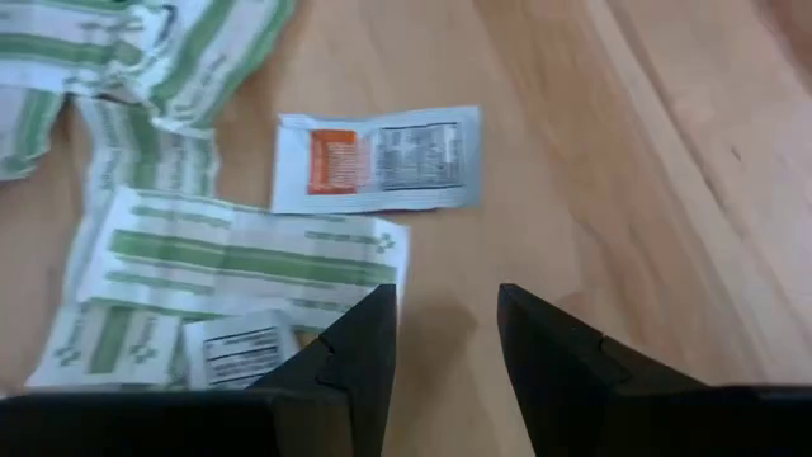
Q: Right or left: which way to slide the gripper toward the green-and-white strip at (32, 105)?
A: Left.
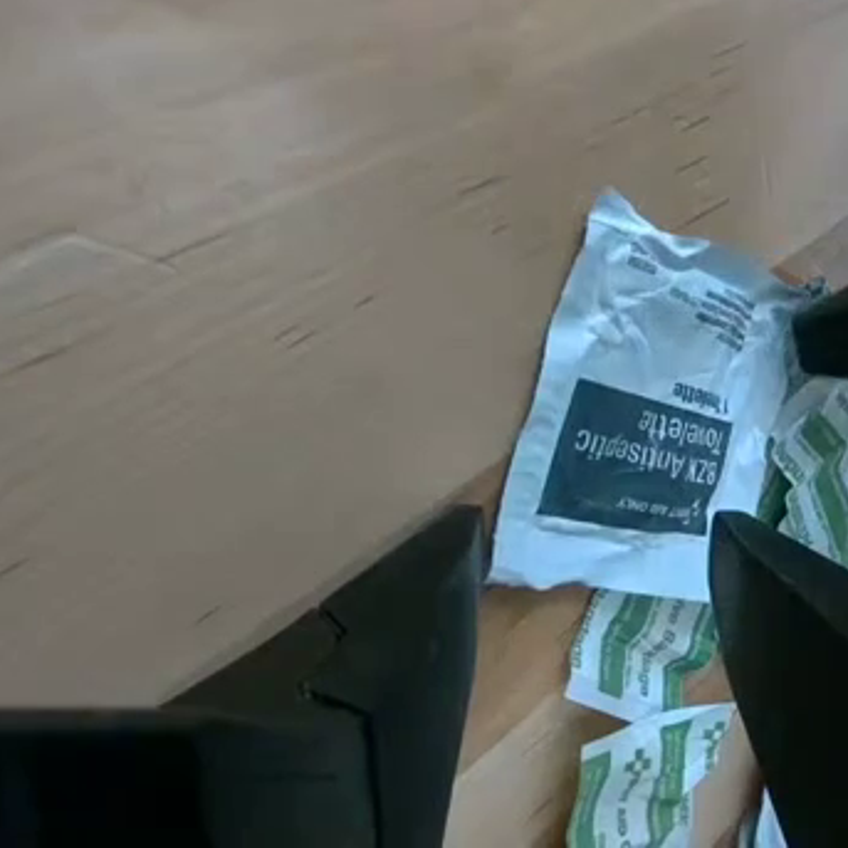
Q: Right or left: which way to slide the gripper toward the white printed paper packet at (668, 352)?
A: Right.
